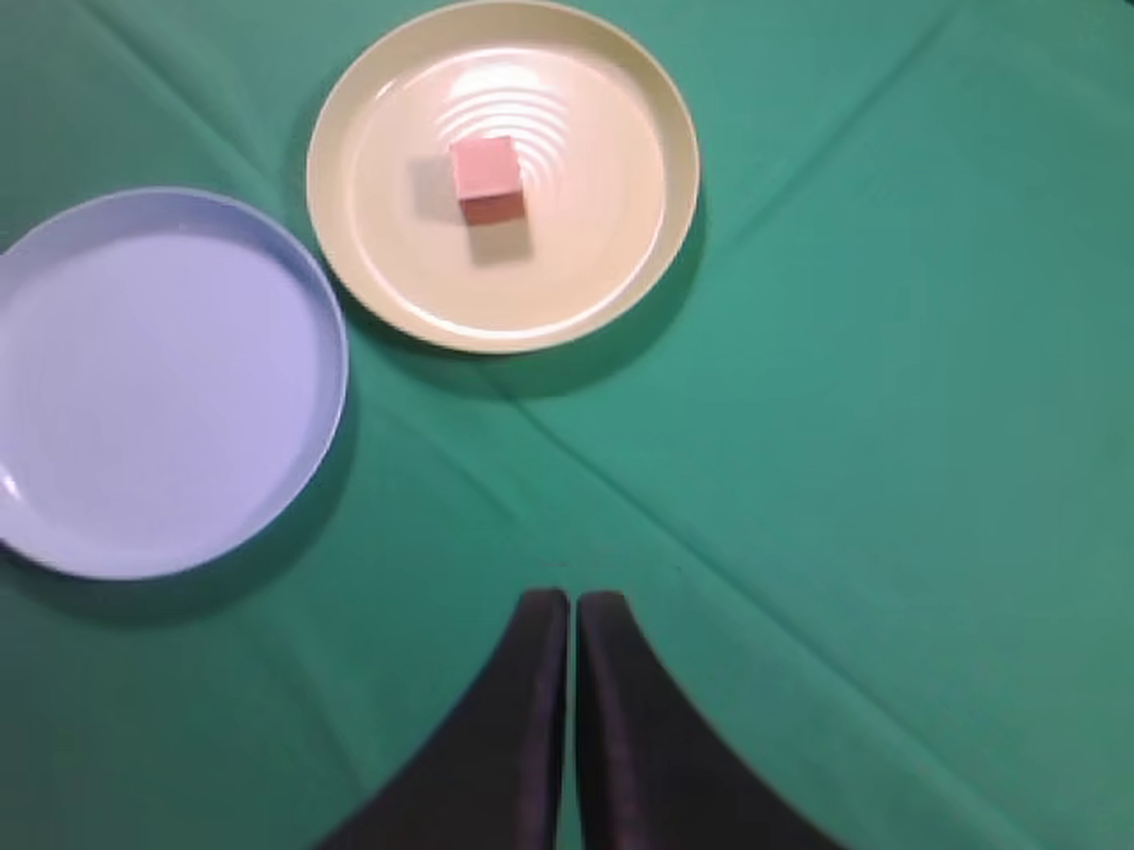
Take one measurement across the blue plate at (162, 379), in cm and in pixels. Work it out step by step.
Actual span ≈ 18.3 cm
Edges: (174, 188), (174, 572)
Span in the image = 572 - 188 = 384 px
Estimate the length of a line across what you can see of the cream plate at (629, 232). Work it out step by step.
Actual span ≈ 18.7 cm
Edges: (307, 177), (699, 177)
Span in the image = 699 - 307 = 392 px
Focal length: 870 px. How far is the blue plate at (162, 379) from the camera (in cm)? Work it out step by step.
Depth = focal length * actual span / span in the image = 870 * 18.3 / 384 = 41.5 cm
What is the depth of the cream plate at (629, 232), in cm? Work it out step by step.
Depth = focal length * actual span / span in the image = 870 * 18.7 / 392 = 41.5 cm
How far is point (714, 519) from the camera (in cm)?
39.2
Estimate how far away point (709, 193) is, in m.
0.432
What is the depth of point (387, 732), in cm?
37.3
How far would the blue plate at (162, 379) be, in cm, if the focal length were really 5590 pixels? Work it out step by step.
Depth = focal length * actual span / span in the image = 5590 * 18.3 / 384 = 266.4 cm
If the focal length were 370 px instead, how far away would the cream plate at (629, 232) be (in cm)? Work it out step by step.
Depth = focal length * actual span / span in the image = 370 * 18.7 / 392 = 17.7 cm
